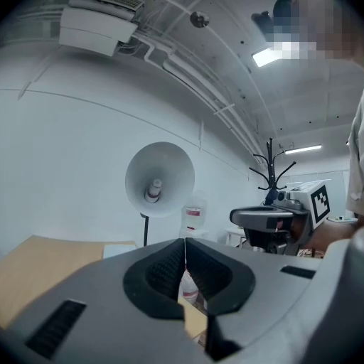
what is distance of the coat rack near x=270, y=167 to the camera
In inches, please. The coat rack near x=270, y=167 sits about 29 in away.
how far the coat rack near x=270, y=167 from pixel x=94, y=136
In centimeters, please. Around 163 cm.
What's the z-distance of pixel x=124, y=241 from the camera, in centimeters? 95 cm.
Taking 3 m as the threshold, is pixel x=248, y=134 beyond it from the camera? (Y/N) N
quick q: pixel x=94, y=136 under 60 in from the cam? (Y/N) Y
